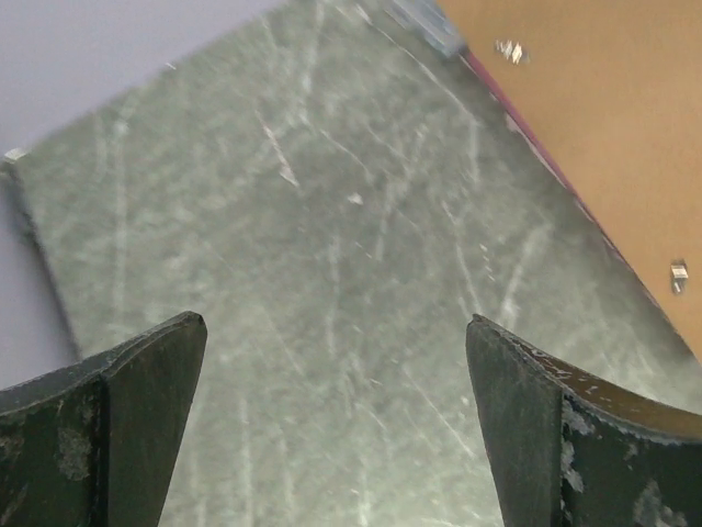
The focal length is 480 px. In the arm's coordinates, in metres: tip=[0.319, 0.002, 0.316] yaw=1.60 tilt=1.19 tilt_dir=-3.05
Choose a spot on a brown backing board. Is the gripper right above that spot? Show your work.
Brown backing board: pixel (661, 92)
Where the gripper would land: (395, 381)
Gap right in the image ≈ 0.168 m
Gap up in the image ≈ 0.147 m
Image right, in the arm's axes = (cos(yaw), sin(yaw)) = (cos(1.60), sin(1.60)) = (-0.029, 1.000)
Image up, in the arm's axes = (-sin(yaw), cos(yaw)) = (-1.000, -0.029)
Move = gap right · image right + gap up · image up = 0.168 · (-0.029, 1.000) + 0.147 · (-1.000, -0.029) = (-0.152, 0.164) m
New position = tip + move = (0.319, 0.002) + (-0.152, 0.164) = (0.167, 0.166) m
Length of the move = √((-0.152)² + 0.164²) = 0.224 m
Lined up (within 0.02 m)? 0.224 ≥ 0.02, so no
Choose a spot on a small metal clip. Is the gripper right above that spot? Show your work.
Small metal clip: pixel (677, 268)
Where the gripper would land: (395, 381)
Gap right in the image ≈ 0.193 m
Gap up in the image ≈ 0.063 m
Image right, in the arm's axes = (cos(yaw), sin(yaw)) = (cos(1.60), sin(1.60)) = (-0.029, 1.000)
Image up, in the arm's axes = (-sin(yaw), cos(yaw)) = (-1.000, -0.029)
Move = gap right · image right + gap up · image up = 0.193 · (-0.029, 1.000) + 0.063 · (-1.000, -0.029) = (-0.069, 0.191) m
New position = tip + move = (0.319, 0.002) + (-0.069, 0.191) = (0.250, 0.193) m
Length of the move = √((-0.069)² + 0.191²) = 0.203 m
Lined up (within 0.02 m)? 0.203 ≥ 0.02, so no
